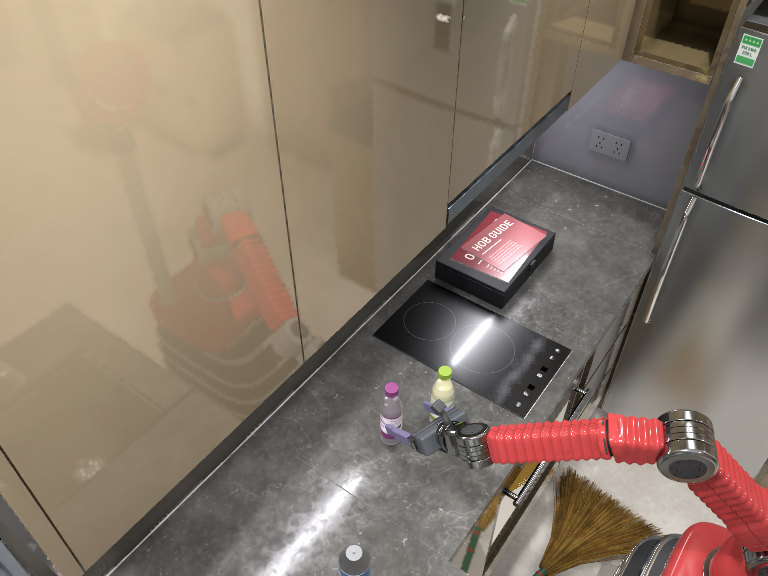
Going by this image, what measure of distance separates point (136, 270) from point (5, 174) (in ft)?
0.683

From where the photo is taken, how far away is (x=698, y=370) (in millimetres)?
2476

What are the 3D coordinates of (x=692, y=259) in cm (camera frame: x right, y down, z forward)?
(98.0, -9.1, 224.4)

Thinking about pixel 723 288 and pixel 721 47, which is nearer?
pixel 721 47

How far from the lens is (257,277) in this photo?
1025 mm

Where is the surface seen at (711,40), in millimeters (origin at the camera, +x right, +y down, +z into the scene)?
(959, -725, 2069)

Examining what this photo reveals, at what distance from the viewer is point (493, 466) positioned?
5.915 feet

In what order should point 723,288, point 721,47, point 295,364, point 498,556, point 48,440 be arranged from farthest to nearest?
point 498,556
point 723,288
point 721,47
point 295,364
point 48,440

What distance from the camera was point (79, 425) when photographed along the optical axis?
851 millimetres

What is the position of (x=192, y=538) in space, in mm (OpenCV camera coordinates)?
(-451, 590, 1665)

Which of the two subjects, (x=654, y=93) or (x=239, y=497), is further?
(x=654, y=93)

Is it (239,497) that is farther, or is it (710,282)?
(710,282)

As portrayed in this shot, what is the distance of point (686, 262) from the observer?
2265 mm

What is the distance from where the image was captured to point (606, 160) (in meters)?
2.587

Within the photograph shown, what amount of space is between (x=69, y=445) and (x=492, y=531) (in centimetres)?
159.0

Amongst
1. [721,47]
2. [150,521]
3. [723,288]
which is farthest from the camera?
[723,288]

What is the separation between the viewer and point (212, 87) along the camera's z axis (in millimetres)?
799

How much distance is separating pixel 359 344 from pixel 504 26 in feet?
3.443

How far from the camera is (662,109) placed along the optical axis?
2.349 m

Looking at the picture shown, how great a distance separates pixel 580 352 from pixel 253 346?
4.125 feet

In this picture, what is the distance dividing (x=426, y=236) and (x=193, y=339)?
0.628 meters

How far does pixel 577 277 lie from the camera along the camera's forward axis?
2304mm

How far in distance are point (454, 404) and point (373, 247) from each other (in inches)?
31.35
